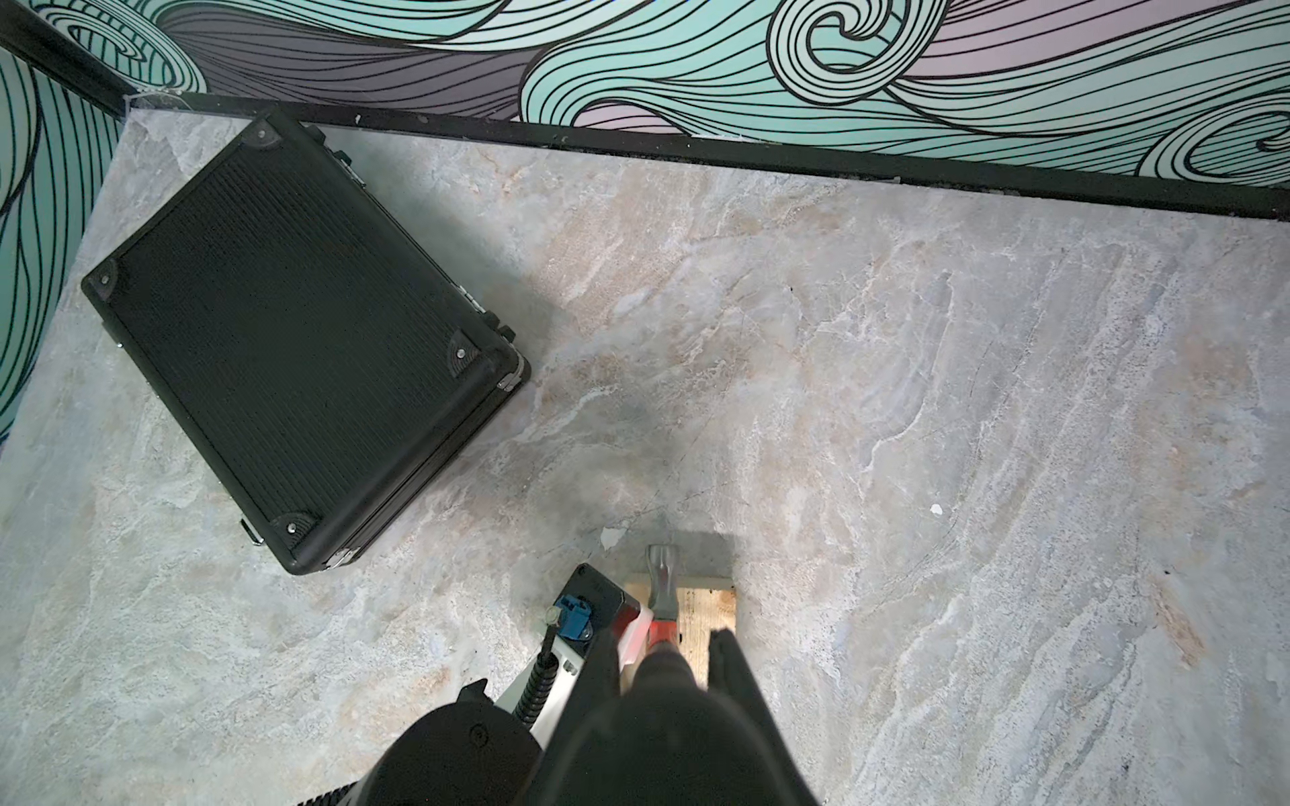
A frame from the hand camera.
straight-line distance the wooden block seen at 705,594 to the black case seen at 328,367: 31.5 cm.
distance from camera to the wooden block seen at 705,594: 31.6 cm.
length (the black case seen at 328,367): 30.4 cm.
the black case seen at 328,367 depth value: 33.4 cm.
